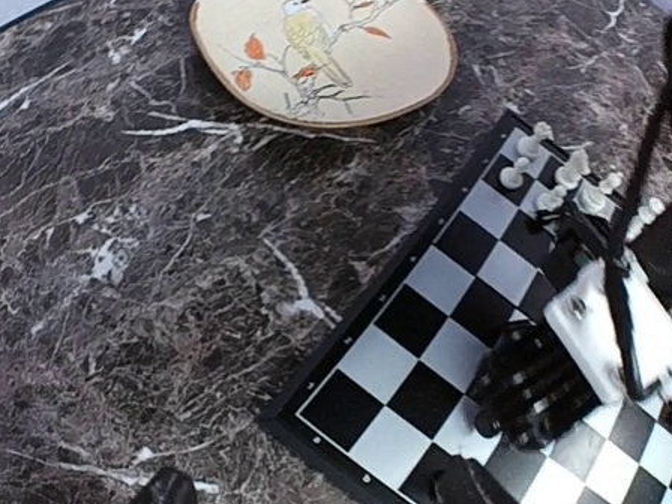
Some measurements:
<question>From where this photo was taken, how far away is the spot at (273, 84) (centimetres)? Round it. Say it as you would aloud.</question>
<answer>thirty-four centimetres</answer>
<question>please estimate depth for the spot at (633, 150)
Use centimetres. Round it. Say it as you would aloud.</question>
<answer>forty centimetres</answer>
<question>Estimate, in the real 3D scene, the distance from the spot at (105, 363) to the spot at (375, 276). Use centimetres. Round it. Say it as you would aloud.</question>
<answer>sixteen centimetres</answer>
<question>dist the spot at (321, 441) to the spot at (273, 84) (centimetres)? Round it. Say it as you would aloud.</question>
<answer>twenty-three centimetres</answer>
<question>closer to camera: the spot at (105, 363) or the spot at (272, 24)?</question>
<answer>the spot at (105, 363)</answer>
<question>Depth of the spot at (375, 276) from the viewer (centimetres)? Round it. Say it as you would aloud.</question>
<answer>thirty-one centimetres</answer>
